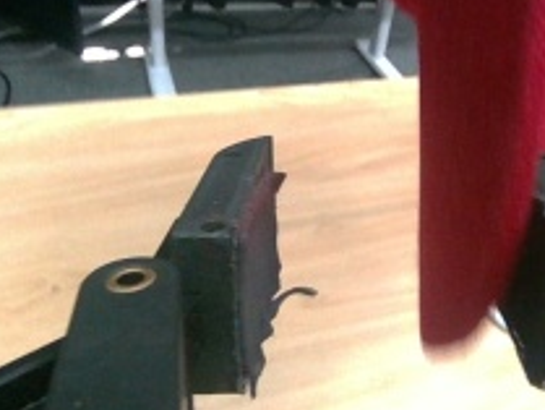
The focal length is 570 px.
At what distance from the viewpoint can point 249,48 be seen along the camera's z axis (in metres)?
1.904

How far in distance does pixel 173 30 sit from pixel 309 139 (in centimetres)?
164.2

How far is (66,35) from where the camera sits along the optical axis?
157.7 centimetres

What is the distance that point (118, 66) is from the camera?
172.1cm

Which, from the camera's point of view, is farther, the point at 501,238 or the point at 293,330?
the point at 293,330

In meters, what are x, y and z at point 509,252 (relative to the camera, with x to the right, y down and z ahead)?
(0.036, 0.007, 0.083)

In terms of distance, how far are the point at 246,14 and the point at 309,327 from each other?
1.988 m

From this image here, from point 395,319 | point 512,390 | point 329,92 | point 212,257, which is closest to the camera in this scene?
point 212,257

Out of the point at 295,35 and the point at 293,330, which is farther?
the point at 295,35

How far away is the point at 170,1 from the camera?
6.541 feet

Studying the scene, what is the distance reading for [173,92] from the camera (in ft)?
5.171

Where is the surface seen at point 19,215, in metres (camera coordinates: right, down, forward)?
(-0.155, 0.006, 0.366)

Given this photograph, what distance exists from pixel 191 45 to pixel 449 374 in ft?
5.696

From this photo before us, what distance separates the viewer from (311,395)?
282 millimetres

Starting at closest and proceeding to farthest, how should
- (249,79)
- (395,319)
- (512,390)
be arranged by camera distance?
(512,390), (395,319), (249,79)

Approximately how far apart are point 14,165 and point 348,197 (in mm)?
231

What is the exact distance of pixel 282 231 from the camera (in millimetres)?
372

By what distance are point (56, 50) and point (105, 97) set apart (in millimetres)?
331

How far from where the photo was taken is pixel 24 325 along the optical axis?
0.999 ft

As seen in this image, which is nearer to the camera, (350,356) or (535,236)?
(535,236)

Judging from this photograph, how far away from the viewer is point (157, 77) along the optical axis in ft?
5.362

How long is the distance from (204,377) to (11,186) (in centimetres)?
34.9

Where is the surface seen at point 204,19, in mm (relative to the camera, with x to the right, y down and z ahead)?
(-243, -674, 2052)
